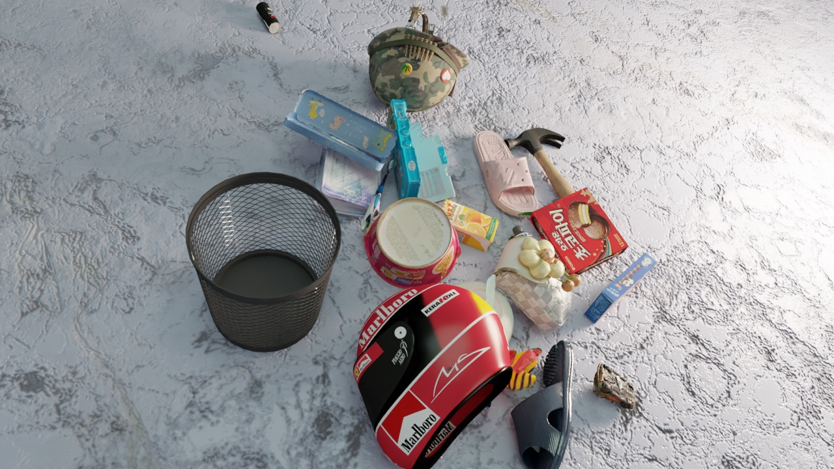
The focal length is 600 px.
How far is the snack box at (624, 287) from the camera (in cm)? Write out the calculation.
Edge pixels: (587, 317), (651, 257)
True span ≈ 17.2 cm
Span in the image = sqrt((651 - 587)^2 + (317 - 257)^2) = 88 px
Distance = focal length * true span / span in the image = 600 * 17.2 / 88 = 117.3 cm
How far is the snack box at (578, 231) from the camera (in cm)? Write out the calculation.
Edge pixels: (556, 199), (601, 263)
True span ≈ 16.0 cm
Span in the image = sqrt((601 - 556)^2 + (263 - 199)^2) = 78 px
Distance = focal length * true span / span in the image = 600 * 16.0 / 78 = 123.1 cm
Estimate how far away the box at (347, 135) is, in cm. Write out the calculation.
Edge pixels: (295, 106), (390, 154)
True span ≈ 20.9 cm
Span in the image = sqrt((390 - 295)^2 + (154 - 106)^2) = 106 px
Distance = focal length * true span / span in the image = 600 * 20.9 / 106 = 118.3 cm
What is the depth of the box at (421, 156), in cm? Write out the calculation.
Edge pixels: (402, 99), (420, 197)
True span ≈ 20.9 cm
Span in the image = sqrt((420 - 402)^2 + (197 - 99)^2) = 100 px
Distance = focal length * true span / span in the image = 600 * 20.9 / 100 = 125.4 cm
